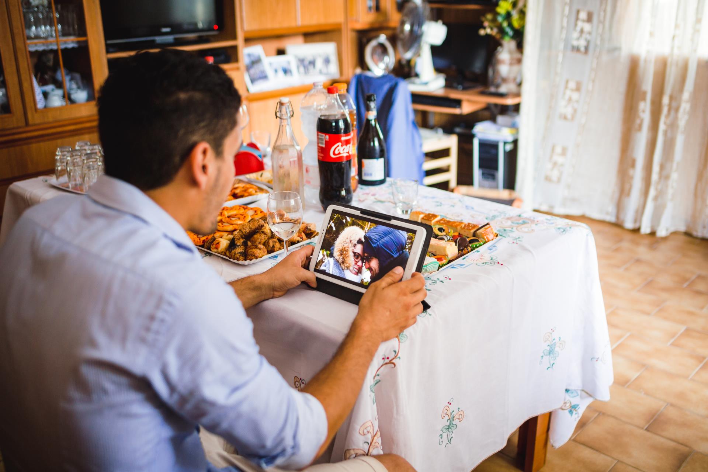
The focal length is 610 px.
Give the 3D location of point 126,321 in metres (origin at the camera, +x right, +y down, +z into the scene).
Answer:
(-0.26, 0.10, 0.69)

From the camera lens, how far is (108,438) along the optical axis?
0.72 meters

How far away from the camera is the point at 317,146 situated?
5.50ft

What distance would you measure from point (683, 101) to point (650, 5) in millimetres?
551

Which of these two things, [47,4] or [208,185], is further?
[47,4]

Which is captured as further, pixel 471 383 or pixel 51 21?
pixel 51 21

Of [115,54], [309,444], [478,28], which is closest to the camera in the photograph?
[309,444]

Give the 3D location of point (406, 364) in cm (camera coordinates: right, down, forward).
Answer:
(10, 23, 109)

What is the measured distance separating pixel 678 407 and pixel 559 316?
35.1 inches

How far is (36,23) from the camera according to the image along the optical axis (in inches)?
114

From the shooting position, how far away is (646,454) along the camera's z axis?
181cm

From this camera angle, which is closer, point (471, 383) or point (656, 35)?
point (471, 383)

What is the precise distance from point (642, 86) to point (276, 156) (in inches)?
102

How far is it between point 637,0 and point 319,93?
2.32 meters

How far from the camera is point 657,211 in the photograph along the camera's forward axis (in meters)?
3.50

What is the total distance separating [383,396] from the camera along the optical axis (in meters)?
1.09

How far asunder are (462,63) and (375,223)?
3299mm

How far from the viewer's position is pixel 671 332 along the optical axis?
247cm

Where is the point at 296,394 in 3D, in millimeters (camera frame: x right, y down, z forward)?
(-79, 216, 825)

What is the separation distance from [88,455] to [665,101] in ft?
11.3

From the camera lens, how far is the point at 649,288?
2.83 metres

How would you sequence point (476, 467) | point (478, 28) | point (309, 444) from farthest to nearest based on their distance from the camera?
1. point (478, 28)
2. point (476, 467)
3. point (309, 444)

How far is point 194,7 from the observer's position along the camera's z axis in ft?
11.4
